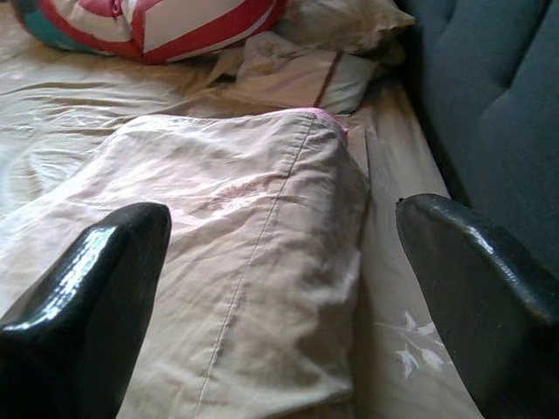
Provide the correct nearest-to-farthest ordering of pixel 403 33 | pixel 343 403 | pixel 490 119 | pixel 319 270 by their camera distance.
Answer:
pixel 343 403, pixel 319 270, pixel 490 119, pixel 403 33

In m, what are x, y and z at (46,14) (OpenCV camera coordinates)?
(-0.613, -0.510, 0.927)

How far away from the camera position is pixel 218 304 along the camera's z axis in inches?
10.98

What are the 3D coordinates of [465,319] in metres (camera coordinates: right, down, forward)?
(0.040, 0.024, 0.074)

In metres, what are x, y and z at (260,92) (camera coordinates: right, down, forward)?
(-0.037, -0.250, 0.766)

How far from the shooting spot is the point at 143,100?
79.8cm

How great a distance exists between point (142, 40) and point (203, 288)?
0.782 m

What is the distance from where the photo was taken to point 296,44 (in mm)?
757

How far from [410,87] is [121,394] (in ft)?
2.707

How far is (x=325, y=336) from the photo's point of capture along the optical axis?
275mm

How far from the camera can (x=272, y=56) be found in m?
0.755

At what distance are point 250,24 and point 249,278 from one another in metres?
0.598

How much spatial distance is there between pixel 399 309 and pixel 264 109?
19.98 inches

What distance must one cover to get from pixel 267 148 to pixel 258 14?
0.408 metres

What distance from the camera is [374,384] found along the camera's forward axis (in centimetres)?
33.3

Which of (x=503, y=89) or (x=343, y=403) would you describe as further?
(x=503, y=89)

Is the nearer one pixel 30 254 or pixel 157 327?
pixel 157 327

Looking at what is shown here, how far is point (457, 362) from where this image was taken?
0.259 feet

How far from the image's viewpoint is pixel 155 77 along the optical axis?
87.2 cm

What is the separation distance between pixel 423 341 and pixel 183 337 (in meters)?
0.258

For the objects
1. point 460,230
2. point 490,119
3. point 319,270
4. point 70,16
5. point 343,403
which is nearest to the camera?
point 460,230

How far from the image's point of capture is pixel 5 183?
1.953ft

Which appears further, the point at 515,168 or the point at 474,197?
the point at 474,197
